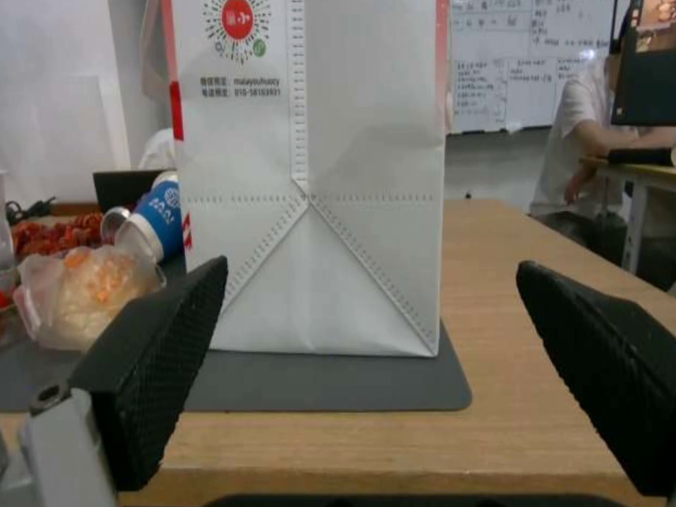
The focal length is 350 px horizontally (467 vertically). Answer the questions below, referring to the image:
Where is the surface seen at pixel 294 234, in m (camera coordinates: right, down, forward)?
(-0.032, -0.010, 0.261)

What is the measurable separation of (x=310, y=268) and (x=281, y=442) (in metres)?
0.097

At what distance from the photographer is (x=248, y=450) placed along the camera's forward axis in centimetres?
19.5

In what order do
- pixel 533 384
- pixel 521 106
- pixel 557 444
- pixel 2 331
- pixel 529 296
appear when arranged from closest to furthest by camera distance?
1. pixel 529 296
2. pixel 557 444
3. pixel 533 384
4. pixel 2 331
5. pixel 521 106

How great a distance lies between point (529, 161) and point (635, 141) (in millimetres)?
1581

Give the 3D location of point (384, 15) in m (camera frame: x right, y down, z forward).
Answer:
(0.029, -0.114, 0.223)

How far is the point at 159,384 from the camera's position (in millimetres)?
79

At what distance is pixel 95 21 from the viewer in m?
0.773

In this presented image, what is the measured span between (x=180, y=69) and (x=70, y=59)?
77.2 cm

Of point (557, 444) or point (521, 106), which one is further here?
point (521, 106)

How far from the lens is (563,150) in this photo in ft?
5.048

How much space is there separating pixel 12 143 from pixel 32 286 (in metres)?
0.827

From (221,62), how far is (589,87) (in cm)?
163.3

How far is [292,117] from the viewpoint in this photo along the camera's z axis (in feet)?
0.812

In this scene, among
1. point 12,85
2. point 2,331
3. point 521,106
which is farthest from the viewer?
point 521,106

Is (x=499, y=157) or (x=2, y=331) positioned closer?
(x=2, y=331)

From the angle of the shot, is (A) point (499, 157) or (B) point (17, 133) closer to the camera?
(B) point (17, 133)

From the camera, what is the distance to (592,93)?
138.5cm

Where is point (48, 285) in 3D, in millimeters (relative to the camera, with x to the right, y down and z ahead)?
(-235, 19, 284)

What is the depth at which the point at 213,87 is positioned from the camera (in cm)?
24.7

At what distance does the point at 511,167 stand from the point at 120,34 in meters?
2.679

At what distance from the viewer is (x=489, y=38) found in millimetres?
2301

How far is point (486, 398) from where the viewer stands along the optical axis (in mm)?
220
